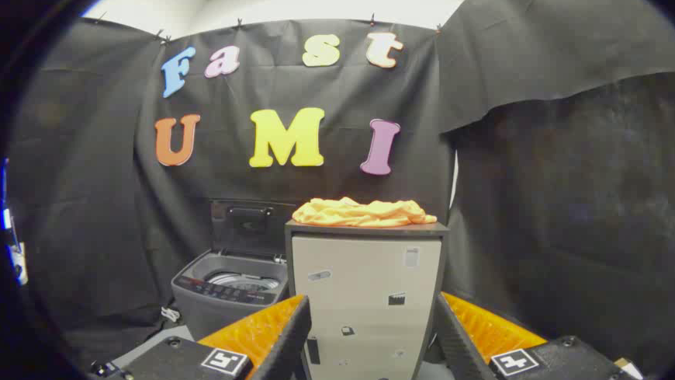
(1) Is the pale cabinet at (363,309) in excess of 1 m from the lens? Write 1 for yes and 0 for no.
Solution: 0
(2) How much is the distance from the washing machine at (225,298) to the clothes at (363,211), in m?
Solution: Between the washing machine at (225,298) and the clothes at (363,211), the distance is 0.488 m.
(3) Verify: pixel (290,138) has smaller depth from the camera than the washing machine at (225,298). Write 1 for yes and 0 for no.
Solution: 0
(4) does the camera sit more than 1.6 m from pixel (462,205)
Write 1 for yes and 0 for no.
Solution: 0
